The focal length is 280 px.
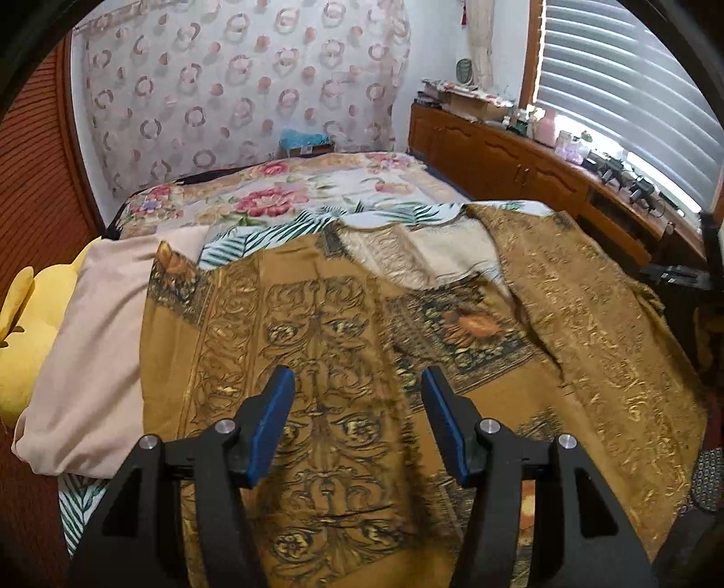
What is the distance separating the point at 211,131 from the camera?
1.38 meters

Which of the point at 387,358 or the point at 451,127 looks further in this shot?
the point at 451,127

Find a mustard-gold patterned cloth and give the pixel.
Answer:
(326,326)

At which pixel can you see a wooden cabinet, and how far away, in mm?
[507, 158], 1227 mm

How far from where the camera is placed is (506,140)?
3.890 ft

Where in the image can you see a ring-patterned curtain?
(235, 77)

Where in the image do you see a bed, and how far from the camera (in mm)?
[317, 181], 1035 mm

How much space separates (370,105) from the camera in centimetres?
164.5

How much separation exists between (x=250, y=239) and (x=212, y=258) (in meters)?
0.05

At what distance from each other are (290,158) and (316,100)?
76.5 centimetres

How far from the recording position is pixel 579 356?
176 mm

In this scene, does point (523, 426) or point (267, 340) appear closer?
point (523, 426)

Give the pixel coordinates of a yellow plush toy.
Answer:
(27, 326)

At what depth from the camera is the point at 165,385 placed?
0.12 m

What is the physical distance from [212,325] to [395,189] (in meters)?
0.97

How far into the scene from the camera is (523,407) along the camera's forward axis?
0.486ft

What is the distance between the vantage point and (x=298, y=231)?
280 millimetres

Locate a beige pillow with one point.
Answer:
[91,344]

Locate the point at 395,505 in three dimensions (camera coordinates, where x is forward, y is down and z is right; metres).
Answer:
(0.111, 0.102, 0.018)

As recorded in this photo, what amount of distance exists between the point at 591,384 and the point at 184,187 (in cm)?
137.0

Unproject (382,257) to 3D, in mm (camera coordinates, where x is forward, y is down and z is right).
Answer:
(252, -39, 21)

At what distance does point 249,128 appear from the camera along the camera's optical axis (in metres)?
1.48

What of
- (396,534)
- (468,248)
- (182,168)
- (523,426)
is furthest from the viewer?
(182,168)
